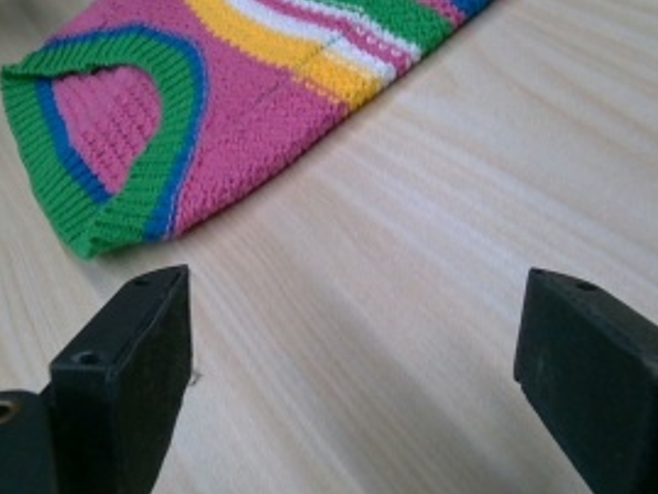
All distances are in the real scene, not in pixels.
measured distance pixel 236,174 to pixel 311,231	3.1 cm.
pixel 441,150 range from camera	15.9 cm.
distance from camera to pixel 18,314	18.0 cm.
